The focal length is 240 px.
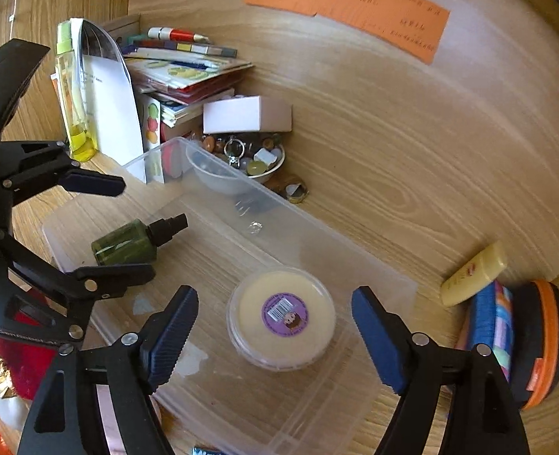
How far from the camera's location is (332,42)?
0.601 feet

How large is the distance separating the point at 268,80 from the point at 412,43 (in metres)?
0.165

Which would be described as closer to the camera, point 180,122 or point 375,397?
point 375,397

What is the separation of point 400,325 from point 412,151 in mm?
201

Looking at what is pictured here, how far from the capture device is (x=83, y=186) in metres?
0.129

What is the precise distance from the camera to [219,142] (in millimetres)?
237

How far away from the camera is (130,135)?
0.226 meters

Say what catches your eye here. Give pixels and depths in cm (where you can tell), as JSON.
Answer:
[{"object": "tall yellow bottle", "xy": [72, 93]}, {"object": "cream tub", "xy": [281, 319], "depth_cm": 13.8}]

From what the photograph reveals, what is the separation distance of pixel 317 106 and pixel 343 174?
0.085 m

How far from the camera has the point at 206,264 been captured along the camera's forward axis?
0.730ft

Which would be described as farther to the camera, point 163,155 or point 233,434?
point 163,155

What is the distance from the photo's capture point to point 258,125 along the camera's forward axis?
0.674ft

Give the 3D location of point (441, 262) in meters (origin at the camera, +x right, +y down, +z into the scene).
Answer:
(0.217, 0.047, 0.270)

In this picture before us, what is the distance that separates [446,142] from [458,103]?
0.144 ft

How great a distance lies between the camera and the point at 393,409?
0.532 ft

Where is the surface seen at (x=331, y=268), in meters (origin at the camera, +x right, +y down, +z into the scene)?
(0.044, 0.034, 0.198)

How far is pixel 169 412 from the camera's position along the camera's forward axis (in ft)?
0.431

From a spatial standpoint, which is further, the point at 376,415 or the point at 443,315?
the point at 443,315
